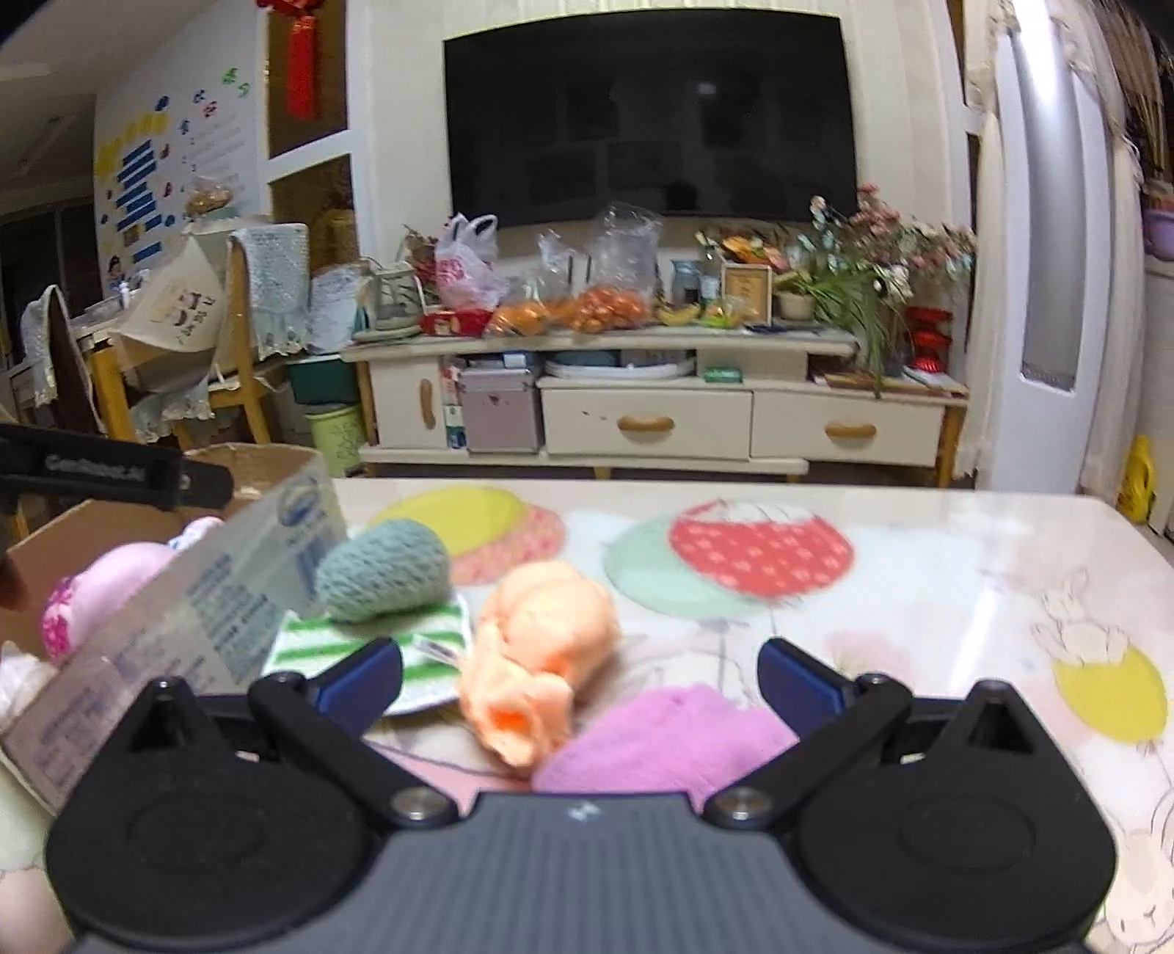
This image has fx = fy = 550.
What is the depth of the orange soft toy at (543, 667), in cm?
24.9
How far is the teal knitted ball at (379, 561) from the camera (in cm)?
29.4
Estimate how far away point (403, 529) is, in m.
0.29
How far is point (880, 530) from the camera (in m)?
0.38
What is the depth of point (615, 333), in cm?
122.4
